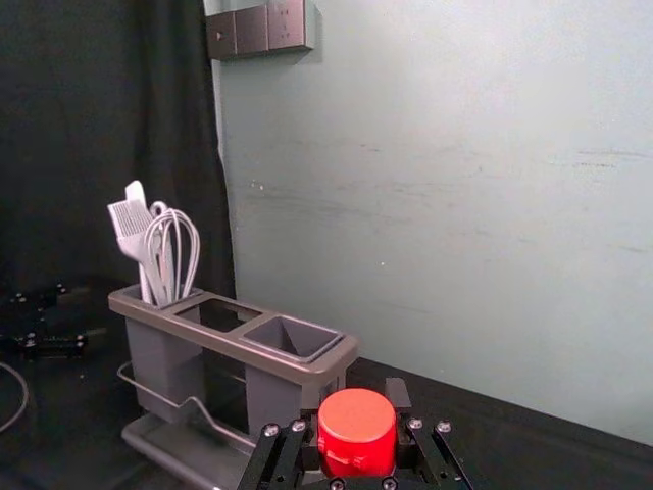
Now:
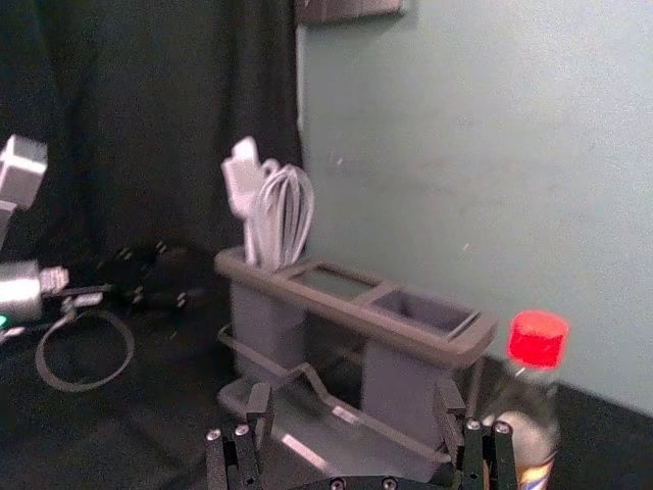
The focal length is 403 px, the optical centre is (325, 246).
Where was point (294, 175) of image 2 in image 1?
[175, 215]
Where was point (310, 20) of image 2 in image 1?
[223, 54]
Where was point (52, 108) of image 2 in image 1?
out of view
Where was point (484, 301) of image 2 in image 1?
[402, 314]
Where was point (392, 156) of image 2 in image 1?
[309, 181]
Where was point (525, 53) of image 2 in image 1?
[418, 86]
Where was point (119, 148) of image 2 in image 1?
[25, 183]
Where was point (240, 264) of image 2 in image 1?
[133, 302]
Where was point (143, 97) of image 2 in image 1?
[49, 130]
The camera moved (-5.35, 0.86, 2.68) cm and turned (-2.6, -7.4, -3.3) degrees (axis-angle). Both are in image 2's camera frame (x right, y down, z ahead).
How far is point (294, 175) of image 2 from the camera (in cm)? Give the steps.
In image 1: (175, 215)
Lens distortion: small
Corrected for the turn = (175, 215) rotated by (2.6, 7.4, 3.3) degrees = (234, 191)
Disparity in x = 234 - 294 = -60 px
Pixels from centre = 234 - 325 = -91 px
Depth = (focal length * move right - pixels from centre * move ahead) / disparity = (403 * (-5.35) - (-91) * 2.68) / (-60) = (-2156.05 - (-243.88)) / (-60) = -1912.17 / (-60) = 31.9 cm
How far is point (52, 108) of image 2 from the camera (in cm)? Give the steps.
In image 1: out of view, so can't triangulate
Estimated depth ≈ 68.7 cm
